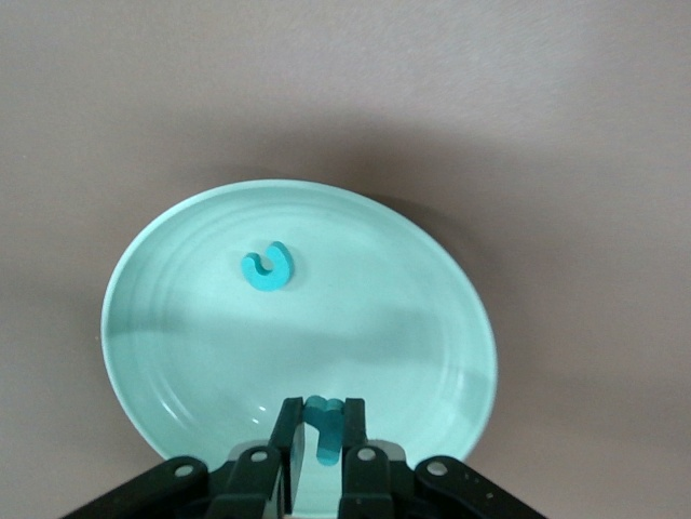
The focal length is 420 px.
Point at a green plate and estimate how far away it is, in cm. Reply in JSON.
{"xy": [378, 319], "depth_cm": 21.5}
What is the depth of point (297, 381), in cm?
23.5
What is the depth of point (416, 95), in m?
0.18
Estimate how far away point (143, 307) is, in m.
0.21
